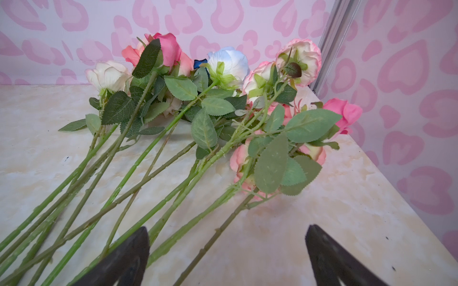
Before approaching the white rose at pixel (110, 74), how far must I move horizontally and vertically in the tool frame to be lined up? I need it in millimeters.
left 212 millimeters / up 61 millimeters

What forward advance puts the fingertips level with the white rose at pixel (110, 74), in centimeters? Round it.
about 26 centimeters

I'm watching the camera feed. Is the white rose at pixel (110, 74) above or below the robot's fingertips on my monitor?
above

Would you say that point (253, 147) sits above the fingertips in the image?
yes

